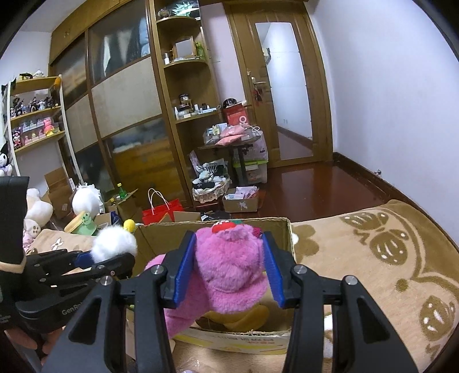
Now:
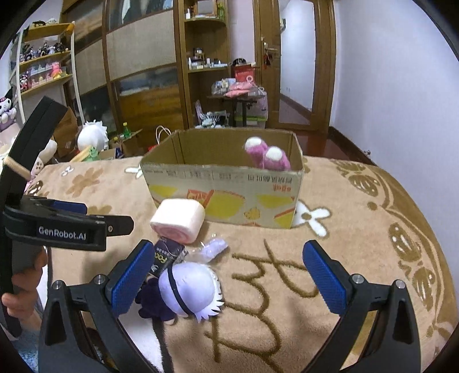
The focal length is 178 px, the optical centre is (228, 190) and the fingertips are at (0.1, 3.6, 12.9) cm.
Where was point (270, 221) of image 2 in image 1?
[256, 352]
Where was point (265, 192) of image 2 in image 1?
[238, 343]
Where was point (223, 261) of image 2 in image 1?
out of view
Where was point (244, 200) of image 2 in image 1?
[213, 343]
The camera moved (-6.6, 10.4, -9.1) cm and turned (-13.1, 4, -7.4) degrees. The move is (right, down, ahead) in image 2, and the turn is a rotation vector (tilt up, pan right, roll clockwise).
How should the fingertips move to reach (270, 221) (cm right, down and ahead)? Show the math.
Match in image 1: (256, 352)
Lens distortion: too large to triangulate
Depth ≈ 26.8 cm
Right of the camera ≈ 6.4 cm
Down from the camera ≈ 4.8 cm
From the fingertips = (right, down, depth) - fingertips = (6.4, 4.8, 26.8) - (0.1, 3.6, 12.9) = (6.3, 1.2, 13.9) cm
Between the fingers? no
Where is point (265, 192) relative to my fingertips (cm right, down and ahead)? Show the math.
Match in image 1: (238, 343)
Lens distortion: too large to triangulate
Depth ≈ 23.3 cm
Right of the camera = (x - centre x) * depth / focal length = (265 - 228) * 23.3 / 178 = 4.8 cm
Down from the camera = (y - centre y) * depth / focal length = (192 - 190) * 23.3 / 178 = 0.3 cm
From the fingertips = (right, down, depth) - fingertips = (4.8, 0.3, 23.3) - (0.1, 3.6, 12.9) = (4.7, -3.3, 10.4) cm
Between the fingers? no
